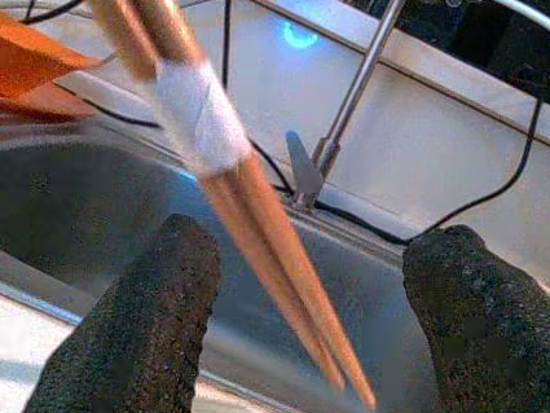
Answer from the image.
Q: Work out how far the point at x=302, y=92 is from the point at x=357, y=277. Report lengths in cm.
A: about 22.9 centimeters
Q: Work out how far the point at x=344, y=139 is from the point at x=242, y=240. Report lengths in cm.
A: about 52.3 centimeters
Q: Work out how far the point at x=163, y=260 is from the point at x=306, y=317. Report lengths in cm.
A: about 7.6 centimeters
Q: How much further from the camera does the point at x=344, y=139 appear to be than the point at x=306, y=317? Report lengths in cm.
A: about 48.4 centimeters
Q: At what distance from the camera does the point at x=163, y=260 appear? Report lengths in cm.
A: about 8.3 centimeters
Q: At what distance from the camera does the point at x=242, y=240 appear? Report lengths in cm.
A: about 12.8 centimeters
